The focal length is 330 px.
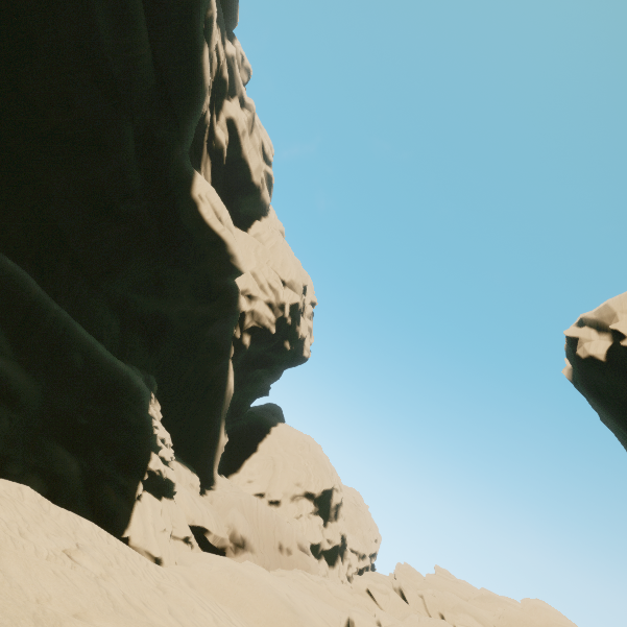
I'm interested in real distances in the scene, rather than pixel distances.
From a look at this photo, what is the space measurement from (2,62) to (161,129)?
26.3 feet

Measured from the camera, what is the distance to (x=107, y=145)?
51.1 feet

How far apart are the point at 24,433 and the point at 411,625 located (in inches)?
496

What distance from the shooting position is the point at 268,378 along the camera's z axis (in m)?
50.7

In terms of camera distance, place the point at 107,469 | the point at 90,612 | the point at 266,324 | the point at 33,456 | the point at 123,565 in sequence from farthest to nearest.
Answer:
the point at 266,324, the point at 107,469, the point at 33,456, the point at 123,565, the point at 90,612

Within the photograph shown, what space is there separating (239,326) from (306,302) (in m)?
25.9

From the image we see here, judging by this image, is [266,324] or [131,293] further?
[266,324]

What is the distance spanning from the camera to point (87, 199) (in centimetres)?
1585

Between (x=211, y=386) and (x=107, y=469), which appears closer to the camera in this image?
(x=107, y=469)

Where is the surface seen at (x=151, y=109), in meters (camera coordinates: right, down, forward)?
(-9.14, -11.50, 18.34)

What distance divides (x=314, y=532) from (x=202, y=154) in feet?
139

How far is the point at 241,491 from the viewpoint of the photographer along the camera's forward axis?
27.2 meters

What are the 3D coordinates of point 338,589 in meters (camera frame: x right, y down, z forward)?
(0.90, 10.35, 12.70)

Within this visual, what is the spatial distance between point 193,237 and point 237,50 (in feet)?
149

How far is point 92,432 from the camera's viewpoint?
1386cm

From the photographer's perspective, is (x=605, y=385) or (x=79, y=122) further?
(x=605, y=385)

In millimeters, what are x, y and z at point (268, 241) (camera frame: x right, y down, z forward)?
(-6461, -10180, 46663)

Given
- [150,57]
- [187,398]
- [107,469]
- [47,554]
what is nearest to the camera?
[47,554]

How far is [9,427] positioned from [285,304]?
3284 cm

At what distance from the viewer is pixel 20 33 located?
1204cm

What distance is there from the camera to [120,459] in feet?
49.8

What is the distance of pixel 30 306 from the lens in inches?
488

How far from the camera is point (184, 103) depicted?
20973 millimetres
